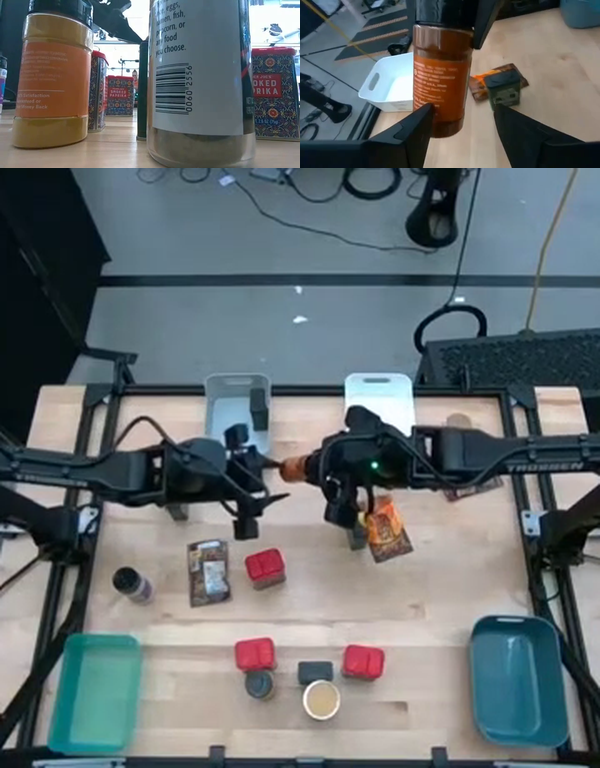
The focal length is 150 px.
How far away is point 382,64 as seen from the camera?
1.395 ft

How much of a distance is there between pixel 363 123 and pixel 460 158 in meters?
0.265

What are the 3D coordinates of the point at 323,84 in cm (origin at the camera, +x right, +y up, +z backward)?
(-201.8, 1.2, -236.8)

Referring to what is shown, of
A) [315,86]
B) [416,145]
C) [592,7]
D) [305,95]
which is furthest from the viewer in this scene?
[315,86]

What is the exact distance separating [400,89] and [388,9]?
3.983 meters

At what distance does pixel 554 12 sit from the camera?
0.453 metres

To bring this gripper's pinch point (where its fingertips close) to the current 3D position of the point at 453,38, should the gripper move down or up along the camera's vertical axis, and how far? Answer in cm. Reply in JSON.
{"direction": "up", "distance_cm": 4.7}

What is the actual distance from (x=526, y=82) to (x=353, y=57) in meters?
3.010

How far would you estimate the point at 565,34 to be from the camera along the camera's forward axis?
0.387 metres

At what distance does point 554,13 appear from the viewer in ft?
1.482

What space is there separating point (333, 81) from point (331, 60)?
2.525ft

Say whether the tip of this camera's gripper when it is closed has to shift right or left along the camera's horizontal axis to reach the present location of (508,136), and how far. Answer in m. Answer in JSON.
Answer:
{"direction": "right", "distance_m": 0.023}

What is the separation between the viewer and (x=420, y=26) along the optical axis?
9.3cm

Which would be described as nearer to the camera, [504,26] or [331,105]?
[504,26]

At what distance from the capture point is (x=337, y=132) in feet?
5.311

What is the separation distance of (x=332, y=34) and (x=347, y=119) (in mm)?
3202

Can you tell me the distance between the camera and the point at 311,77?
2580 millimetres

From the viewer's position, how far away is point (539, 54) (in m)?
0.373

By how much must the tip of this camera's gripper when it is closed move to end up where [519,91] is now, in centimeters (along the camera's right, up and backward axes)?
(11.5, 0.8, -16.7)

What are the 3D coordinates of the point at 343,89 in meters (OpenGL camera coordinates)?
(-1.504, -0.061, -2.099)

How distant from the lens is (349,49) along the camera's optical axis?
291.3 cm

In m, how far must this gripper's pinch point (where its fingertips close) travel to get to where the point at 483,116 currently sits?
0.219

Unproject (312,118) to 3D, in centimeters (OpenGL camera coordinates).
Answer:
(-174.7, -42.3, -189.9)

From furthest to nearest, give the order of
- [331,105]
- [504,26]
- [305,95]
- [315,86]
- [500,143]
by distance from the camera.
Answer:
[315,86] → [331,105] → [305,95] → [504,26] → [500,143]

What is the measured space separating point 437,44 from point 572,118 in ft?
0.955

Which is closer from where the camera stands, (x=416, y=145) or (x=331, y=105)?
(x=416, y=145)

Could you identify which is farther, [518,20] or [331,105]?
[331,105]
